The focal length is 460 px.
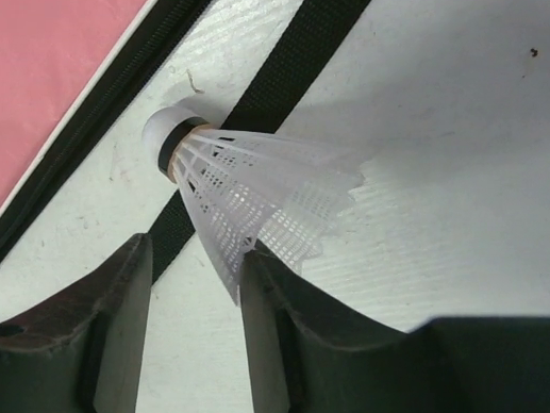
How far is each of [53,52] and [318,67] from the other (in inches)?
4.12

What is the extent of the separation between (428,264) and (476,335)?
0.523ft

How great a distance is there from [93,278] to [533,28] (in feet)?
0.460

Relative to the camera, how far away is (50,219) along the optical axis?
0.229 meters

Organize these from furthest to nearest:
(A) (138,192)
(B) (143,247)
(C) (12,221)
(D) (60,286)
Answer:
(D) (60,286) > (C) (12,221) > (A) (138,192) > (B) (143,247)

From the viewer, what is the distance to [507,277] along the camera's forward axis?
18.3 centimetres

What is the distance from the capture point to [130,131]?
0.192m

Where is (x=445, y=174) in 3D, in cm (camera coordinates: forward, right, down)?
(17.0, 5.8, -1.1)

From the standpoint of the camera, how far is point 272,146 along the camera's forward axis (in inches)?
6.08

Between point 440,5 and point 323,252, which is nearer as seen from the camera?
point 440,5

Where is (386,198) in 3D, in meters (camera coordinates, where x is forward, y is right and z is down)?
(0.180, 0.040, -0.003)

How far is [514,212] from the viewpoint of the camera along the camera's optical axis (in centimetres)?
17.1

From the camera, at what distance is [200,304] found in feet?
0.756

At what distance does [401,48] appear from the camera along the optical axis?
15.3 cm

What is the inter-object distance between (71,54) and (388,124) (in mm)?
123

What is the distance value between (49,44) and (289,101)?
9.8 centimetres

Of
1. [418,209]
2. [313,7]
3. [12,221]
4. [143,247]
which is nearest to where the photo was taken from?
[143,247]

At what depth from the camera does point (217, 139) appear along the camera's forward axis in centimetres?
15.2

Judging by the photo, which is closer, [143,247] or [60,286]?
[143,247]

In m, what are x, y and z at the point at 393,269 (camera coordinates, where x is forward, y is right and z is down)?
(0.194, 0.046, 0.025)

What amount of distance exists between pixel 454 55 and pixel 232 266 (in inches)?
3.74

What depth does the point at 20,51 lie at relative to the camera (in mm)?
174

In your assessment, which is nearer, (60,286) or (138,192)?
(138,192)
